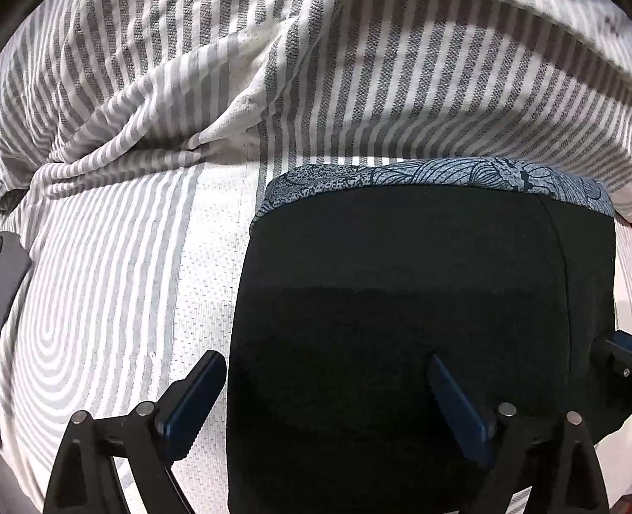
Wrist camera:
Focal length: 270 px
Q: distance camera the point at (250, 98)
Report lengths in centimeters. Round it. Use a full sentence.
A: In this image, the depth of the point at (250, 98) is roughly 16 centimeters.
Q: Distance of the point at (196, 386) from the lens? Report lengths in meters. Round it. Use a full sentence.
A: Seen from the camera, the point at (196, 386) lies at a depth of 0.08 meters.
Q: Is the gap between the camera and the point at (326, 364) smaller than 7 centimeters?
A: no
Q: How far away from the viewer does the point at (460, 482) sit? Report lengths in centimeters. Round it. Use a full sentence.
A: Looking through the camera, the point at (460, 482) is about 7 centimeters away.
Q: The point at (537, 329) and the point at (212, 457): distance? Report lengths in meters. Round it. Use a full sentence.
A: The segment joining the point at (537, 329) and the point at (212, 457) has a length of 0.21 meters.
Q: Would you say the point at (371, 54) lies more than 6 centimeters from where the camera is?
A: yes
